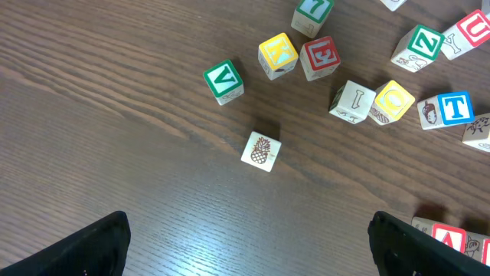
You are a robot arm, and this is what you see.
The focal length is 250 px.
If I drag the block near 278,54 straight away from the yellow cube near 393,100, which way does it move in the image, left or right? left
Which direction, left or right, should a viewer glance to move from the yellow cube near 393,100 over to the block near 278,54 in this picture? left
